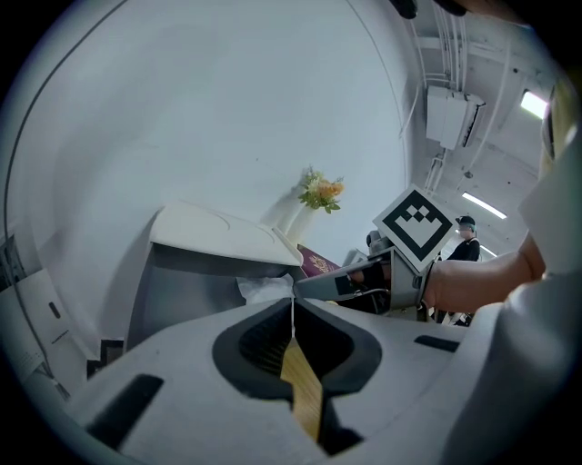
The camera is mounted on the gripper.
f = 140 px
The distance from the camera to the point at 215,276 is 0.198 meters.
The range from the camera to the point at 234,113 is 0.293 meters.
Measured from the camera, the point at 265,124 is 0.362 meters away.
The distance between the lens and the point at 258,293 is 0.192 meters.
